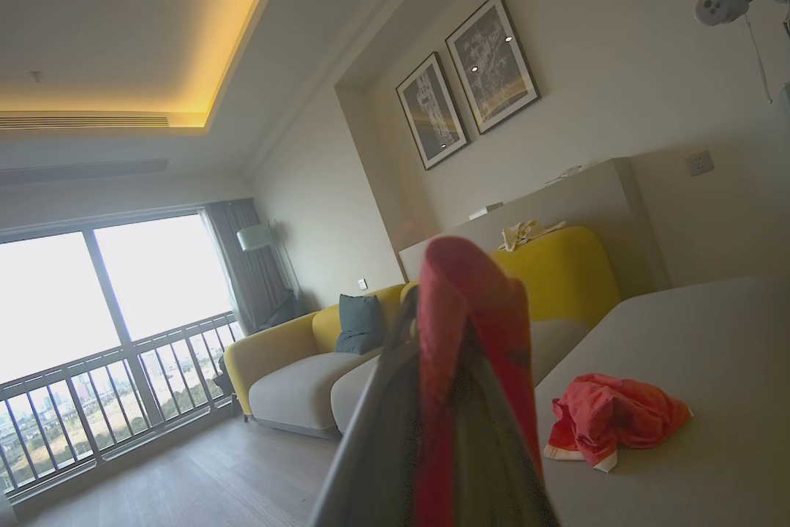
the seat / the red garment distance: 36.6 cm.
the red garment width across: 12.8 cm.
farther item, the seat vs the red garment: The seat.
